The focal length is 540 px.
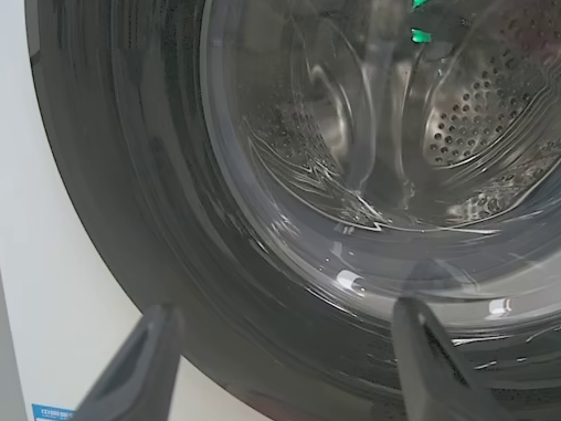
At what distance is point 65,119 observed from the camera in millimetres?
319

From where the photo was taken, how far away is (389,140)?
38.0 centimetres

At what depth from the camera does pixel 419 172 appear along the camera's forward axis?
1.275 feet

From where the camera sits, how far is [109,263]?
36.0 centimetres

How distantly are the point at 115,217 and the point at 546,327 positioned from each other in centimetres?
28.8

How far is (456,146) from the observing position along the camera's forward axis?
37.7cm

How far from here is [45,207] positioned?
0.377m

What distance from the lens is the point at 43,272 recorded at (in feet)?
1.334

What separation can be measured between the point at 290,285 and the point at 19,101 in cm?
20.7

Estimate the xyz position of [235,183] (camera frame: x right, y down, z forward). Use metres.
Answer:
(-0.030, -0.018, 0.368)

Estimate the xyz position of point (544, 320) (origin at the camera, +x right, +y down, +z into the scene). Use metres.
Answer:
(0.176, 0.074, 0.356)

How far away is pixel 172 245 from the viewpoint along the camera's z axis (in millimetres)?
360

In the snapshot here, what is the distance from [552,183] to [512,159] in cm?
3.3

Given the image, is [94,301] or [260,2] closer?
[260,2]

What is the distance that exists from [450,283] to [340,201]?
0.099m

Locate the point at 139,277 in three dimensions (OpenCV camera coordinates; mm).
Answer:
(-92, 45, 364)

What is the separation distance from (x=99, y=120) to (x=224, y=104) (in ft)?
0.247

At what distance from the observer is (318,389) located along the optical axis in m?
0.389

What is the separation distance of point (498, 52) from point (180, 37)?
19.7cm
